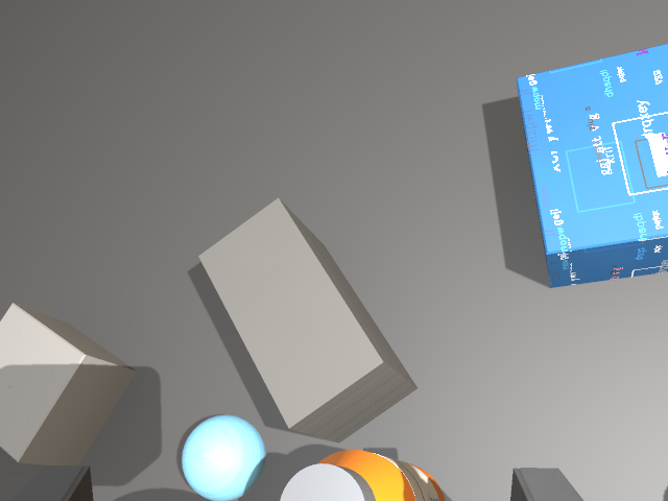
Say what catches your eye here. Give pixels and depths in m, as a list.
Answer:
- box (631,166): 0.271 m
- ball (223,457): 0.297 m
- block (305,326): 0.279 m

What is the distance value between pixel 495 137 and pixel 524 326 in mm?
105

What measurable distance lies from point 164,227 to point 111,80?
13.4 centimetres

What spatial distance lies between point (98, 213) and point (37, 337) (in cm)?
10.5

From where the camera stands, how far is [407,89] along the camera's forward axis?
1.248 ft

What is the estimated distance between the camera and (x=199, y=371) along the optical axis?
360 mm

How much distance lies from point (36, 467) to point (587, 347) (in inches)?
11.98

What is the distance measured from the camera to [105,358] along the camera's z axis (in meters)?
0.357

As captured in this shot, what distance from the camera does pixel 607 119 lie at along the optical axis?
282 mm

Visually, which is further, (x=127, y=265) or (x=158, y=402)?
(x=127, y=265)

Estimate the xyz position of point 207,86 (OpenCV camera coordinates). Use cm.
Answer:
(-8.4, -10.8, 43.4)

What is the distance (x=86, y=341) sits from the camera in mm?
373

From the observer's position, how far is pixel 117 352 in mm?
383

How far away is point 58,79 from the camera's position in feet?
1.595

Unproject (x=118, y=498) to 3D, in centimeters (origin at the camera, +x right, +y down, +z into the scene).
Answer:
(-11.4, 13.1, 35.0)

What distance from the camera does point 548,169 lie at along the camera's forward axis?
283 millimetres
